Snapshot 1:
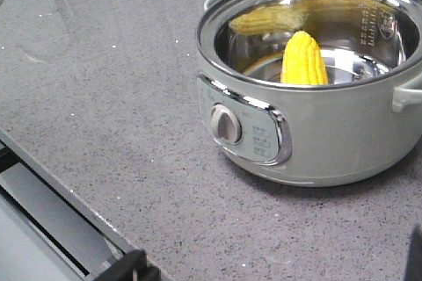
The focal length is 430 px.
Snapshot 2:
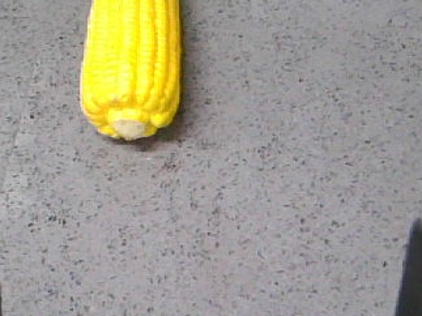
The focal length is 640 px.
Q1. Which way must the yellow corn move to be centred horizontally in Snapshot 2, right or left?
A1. Right.

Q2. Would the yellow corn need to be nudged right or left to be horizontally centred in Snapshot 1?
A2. Left.

